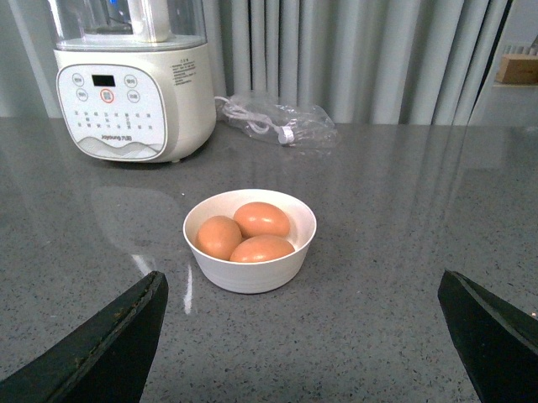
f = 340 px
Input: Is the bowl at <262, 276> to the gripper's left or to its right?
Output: left
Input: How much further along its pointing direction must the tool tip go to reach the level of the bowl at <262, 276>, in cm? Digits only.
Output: 12.7
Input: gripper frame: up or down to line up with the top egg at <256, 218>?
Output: down
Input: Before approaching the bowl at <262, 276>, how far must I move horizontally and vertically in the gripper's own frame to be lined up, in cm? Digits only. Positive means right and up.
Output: (-1.4, -11.2)
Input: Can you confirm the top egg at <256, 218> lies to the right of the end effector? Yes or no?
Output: No
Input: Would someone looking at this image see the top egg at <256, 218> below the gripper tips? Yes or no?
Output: No
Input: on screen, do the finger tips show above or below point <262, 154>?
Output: Below
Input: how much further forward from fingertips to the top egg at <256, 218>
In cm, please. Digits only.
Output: 19.7
